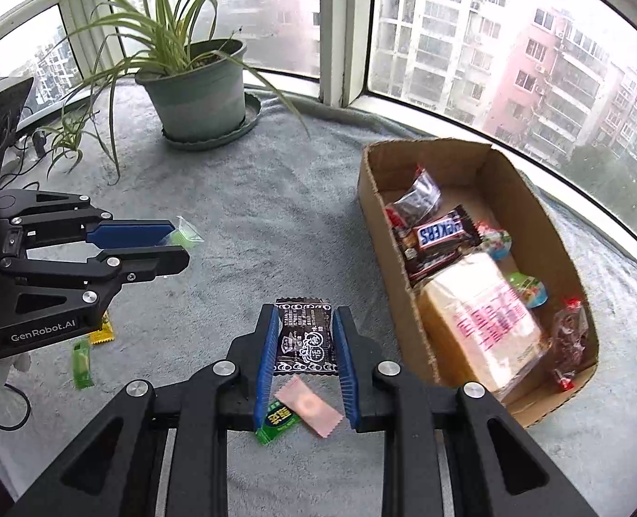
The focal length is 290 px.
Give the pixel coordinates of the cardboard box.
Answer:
(382, 236)

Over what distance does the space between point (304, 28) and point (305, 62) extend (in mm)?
63

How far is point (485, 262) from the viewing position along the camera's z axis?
212 mm

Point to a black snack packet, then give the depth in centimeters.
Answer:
(304, 338), 12.0 centimeters

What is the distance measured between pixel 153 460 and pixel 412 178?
1.007 ft

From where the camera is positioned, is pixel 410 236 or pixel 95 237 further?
pixel 410 236

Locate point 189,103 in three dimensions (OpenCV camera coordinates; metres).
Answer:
(-0.150, -0.182, 0.274)

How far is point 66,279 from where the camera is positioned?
96 mm

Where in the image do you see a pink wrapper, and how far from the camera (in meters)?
[308, 406], 0.185 meters

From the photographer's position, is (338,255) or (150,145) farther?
(150,145)

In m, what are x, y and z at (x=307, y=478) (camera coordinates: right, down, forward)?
(-0.005, 0.158, 0.160)

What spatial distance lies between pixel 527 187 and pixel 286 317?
26.9 cm

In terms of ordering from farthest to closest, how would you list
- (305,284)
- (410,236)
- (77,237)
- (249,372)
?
(305,284), (410,236), (77,237), (249,372)

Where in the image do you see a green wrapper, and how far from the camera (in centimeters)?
[278,419], 17.9 centimeters

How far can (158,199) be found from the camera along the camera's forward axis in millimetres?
290

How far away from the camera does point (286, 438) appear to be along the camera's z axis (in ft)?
0.58

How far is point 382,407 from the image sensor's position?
6.7 centimetres

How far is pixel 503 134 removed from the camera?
12.55 inches

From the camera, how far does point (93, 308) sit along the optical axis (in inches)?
3.74

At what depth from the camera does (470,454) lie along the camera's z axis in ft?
0.16

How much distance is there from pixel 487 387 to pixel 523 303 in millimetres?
78
